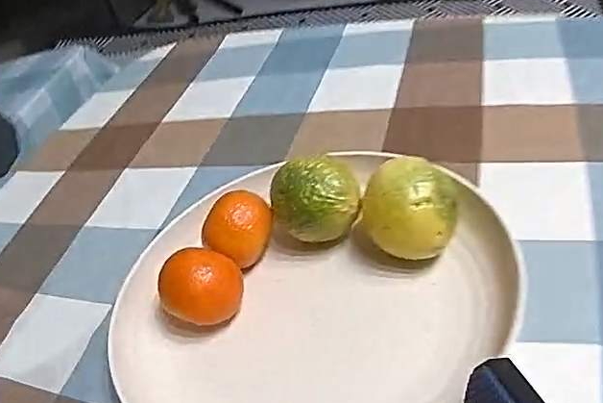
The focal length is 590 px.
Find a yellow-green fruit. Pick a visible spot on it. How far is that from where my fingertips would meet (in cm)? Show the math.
Where the fingertips would meet: at (233, 366), depth ≈ 12.9 cm
Yellow-green fruit: at (412, 200), depth ≈ 25.7 cm
Forward = object depth − fingertip depth = 25.7 − 12.9 = 12.8 cm
Right of the fingertips ≈ 8.2 cm
Down from the fingertips ≈ -3.8 cm
Distance = √(forward² + right² + down²) = √(12.8² + 8.2² + (-3.8)²) = 15.7 cm
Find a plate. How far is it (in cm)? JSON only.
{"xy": [343, 365], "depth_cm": 24.9}
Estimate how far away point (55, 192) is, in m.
0.45
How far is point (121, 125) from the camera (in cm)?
50.4
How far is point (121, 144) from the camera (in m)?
0.48
